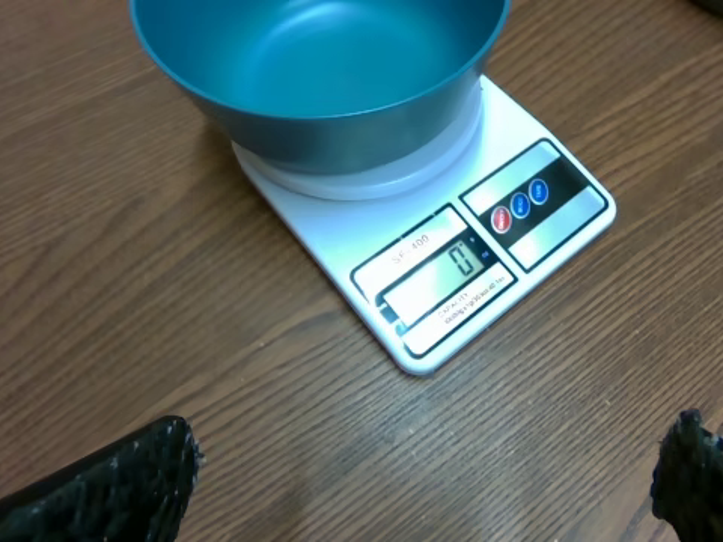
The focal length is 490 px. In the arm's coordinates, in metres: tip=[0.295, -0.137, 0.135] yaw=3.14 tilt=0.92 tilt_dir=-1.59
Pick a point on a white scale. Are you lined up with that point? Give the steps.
White scale: pixel (439, 232)
Spot straight below the gripper: (426, 484)
Error right in the image ≈ 0.005 m
Error up in the image ≈ 0.120 m
Image right, in the arm's axes = (cos(yaw), sin(yaw)) = (cos(3.14), sin(3.14)) = (-1.000, 0.002)
Image up, in the arm's axes = (-sin(yaw), cos(yaw)) = (-0.002, -1.000)
Move = error right × image right + error up × image up = 0.005 × (-1.000, 0.002) + 0.120 × (-0.002, -1.000) = (-0.005, -0.120) m
New position = tip + move = (0.295, -0.137) + (-0.005, -0.120) = (0.290, -0.257) m
Distance to move = √((-0.005)² + (-0.120)²) = 0.120 m
Lined up (within 0.02 m)? 0.120 ≥ 0.02, so no
